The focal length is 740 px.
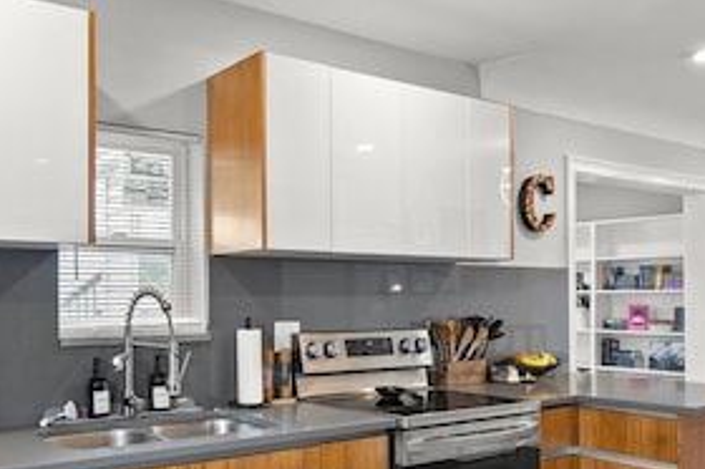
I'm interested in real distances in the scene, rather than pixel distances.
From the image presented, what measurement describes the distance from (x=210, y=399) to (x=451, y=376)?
1.41 m

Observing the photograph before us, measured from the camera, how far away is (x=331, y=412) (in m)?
2.78

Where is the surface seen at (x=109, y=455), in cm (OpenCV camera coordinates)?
(-67, 61, 191)

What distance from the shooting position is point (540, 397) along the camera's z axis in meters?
3.30

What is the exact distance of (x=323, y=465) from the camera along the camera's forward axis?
2.44 m

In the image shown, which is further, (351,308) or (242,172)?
(351,308)

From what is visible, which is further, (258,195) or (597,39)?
(597,39)

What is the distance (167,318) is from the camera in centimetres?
266

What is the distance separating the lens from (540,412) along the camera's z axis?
126 inches

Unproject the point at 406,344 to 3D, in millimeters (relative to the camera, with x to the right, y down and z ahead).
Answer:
(236, 535, 3603)

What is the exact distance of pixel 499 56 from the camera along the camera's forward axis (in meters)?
4.08

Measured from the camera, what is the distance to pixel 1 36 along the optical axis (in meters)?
2.13

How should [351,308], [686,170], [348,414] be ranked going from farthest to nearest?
1. [686,170]
2. [351,308]
3. [348,414]

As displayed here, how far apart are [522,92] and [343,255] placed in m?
1.88

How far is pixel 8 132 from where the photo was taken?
2122 millimetres

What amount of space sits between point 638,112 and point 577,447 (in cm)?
259

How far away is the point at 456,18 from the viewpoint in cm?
351

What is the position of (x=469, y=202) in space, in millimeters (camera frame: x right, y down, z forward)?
(511, -132, 3576)

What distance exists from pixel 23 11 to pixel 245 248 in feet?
3.67

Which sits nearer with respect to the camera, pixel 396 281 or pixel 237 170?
pixel 237 170

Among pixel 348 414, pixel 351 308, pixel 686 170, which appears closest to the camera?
pixel 348 414

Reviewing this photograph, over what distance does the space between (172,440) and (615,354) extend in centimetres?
614

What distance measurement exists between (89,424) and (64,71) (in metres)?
1.15
